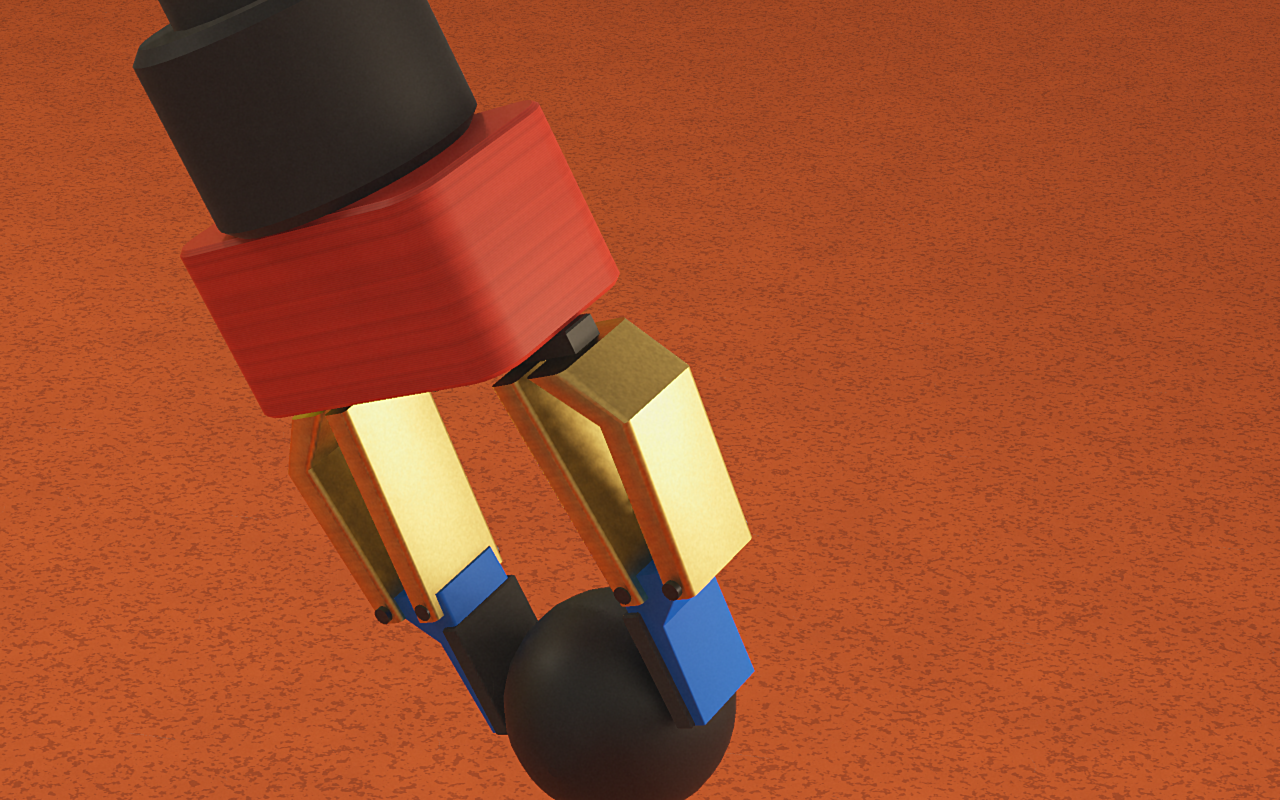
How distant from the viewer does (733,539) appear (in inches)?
22.85

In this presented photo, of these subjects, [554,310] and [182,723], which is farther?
[182,723]

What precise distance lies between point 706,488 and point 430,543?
0.085 meters

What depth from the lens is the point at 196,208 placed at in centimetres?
211.3

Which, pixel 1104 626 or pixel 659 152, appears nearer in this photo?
pixel 1104 626

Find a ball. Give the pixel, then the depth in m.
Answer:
(601,712), 0.596 m

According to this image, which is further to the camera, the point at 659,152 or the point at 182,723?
the point at 659,152

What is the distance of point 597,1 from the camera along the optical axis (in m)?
3.063

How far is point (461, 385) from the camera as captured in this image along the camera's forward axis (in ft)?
1.827

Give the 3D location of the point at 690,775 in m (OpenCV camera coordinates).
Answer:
(0.012, 0.089, 0.607)

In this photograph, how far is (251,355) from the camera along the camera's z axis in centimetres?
59.3

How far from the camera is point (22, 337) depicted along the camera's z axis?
1775 millimetres

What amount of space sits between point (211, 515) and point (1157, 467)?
0.577 metres

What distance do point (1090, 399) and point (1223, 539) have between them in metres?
0.248

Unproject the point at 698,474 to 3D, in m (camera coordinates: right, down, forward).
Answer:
(0.013, 0.017, 0.571)

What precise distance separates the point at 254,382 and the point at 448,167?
0.086 meters

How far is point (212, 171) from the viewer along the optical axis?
55.7 centimetres

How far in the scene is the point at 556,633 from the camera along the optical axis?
0.609 metres
